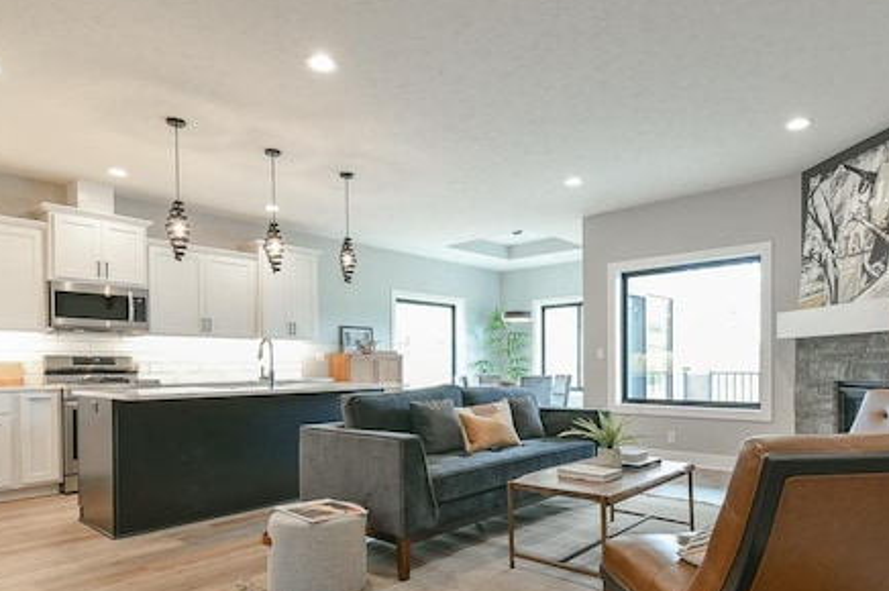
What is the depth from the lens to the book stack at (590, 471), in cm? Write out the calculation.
Edge pixels: (557, 469), (622, 475)
Real size across the line of sight: about 35.0 cm
Size in pixels = sqrt((622 - 557)^2 + (475 - 469)^2) = 65 px
Focal length: about 580 px
Distance from the camera = focal length * real size / size in pixels = 580 * 35.0 / 65 = 312.3 cm
